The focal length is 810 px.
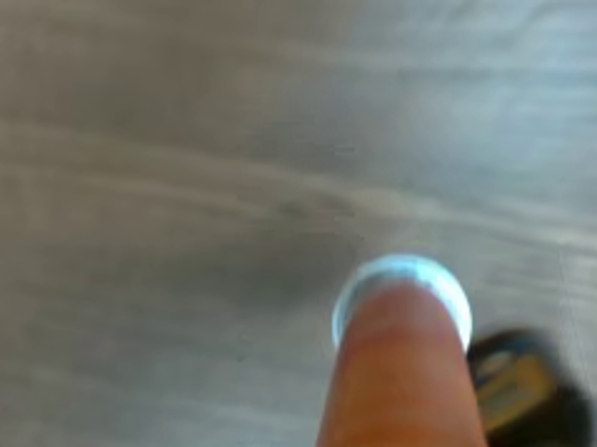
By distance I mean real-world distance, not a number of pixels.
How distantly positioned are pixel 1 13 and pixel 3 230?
3.11 inches

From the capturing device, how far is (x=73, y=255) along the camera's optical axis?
1.043 feet

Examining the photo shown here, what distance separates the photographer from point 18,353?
327mm

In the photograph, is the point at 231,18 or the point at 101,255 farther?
the point at 101,255

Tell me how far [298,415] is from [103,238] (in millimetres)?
101

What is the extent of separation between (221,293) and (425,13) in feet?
0.425

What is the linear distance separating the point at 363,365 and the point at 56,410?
0.758 feet

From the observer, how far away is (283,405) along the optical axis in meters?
0.323

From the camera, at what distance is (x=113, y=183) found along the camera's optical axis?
311 millimetres

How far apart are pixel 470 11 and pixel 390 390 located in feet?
0.671

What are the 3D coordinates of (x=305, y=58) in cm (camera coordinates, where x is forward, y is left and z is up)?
(29.6, -0.4, 6.0)

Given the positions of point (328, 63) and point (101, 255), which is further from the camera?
point (101, 255)

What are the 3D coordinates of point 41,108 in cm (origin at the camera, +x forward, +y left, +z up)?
(30.7, 9.2, 4.2)

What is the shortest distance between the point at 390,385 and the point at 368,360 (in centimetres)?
1.3

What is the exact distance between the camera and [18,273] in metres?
0.321

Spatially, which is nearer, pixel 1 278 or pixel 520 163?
pixel 520 163

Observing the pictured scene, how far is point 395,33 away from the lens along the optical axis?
11.47 inches

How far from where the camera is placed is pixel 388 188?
303mm

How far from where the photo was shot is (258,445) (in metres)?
0.328

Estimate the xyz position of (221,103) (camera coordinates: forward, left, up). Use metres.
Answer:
(0.302, 0.027, 0.044)

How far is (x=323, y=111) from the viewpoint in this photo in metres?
0.299
